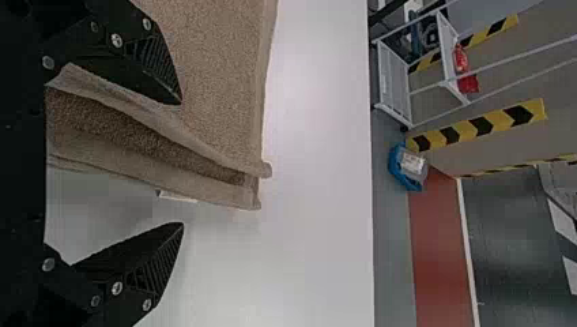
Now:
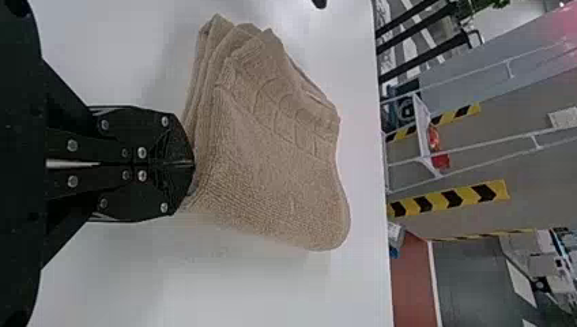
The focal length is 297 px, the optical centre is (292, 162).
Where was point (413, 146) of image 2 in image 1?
[437, 72]
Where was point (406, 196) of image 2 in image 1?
[430, 129]
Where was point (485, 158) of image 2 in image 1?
[521, 76]
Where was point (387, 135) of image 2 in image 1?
[409, 65]
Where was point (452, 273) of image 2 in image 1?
[484, 210]
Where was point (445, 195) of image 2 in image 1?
[473, 122]
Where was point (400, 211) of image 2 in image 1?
[424, 145]
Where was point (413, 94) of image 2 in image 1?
[436, 12]
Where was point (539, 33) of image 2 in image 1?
out of view
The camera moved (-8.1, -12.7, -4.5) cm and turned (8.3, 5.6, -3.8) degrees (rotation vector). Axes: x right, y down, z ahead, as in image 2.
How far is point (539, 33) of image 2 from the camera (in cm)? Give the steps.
Same point in image 1: out of view, so can't triangulate
Depth by eye: about 201.9 cm
